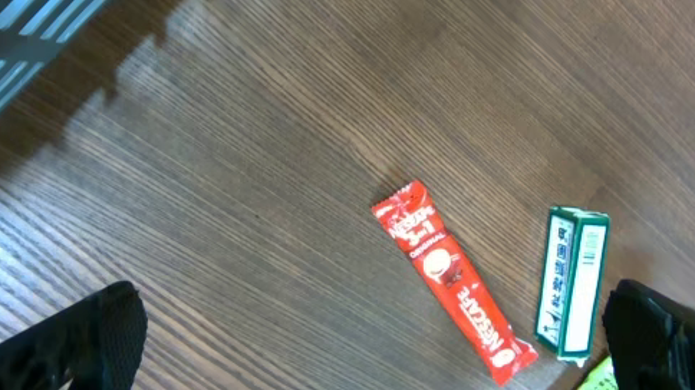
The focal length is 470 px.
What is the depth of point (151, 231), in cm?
24.8
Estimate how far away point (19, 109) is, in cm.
22.7
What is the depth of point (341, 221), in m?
0.279
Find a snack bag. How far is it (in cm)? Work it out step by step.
Position in the image: (408, 215)
Edges: (437, 296), (474, 269)
Apparent span = sqrt((474 - 437)**2 + (296 - 269)**2) = 46 px
True span ~ 3.0 cm
Distance = focal length * true span / apparent span = 470 * 3.0 / 46 = 30.7 cm
